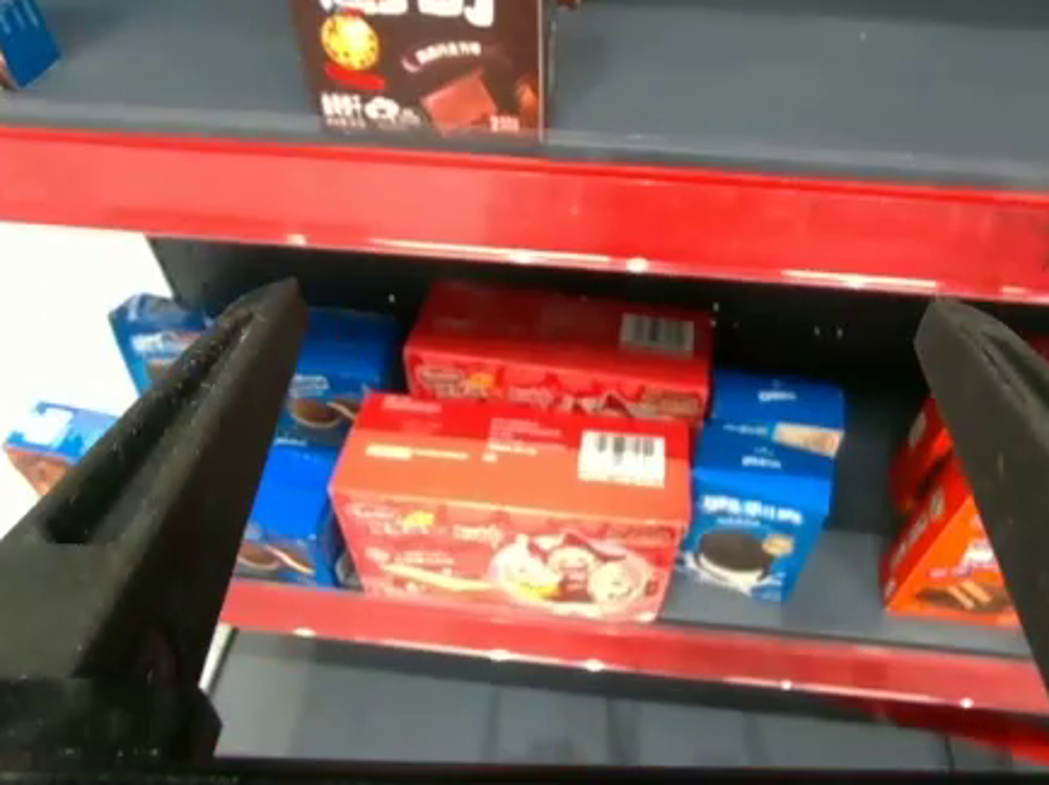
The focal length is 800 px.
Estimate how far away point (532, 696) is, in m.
0.966
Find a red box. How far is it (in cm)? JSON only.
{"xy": [513, 508], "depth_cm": 50.3}
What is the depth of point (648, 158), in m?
0.295
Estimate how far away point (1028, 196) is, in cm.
27.6
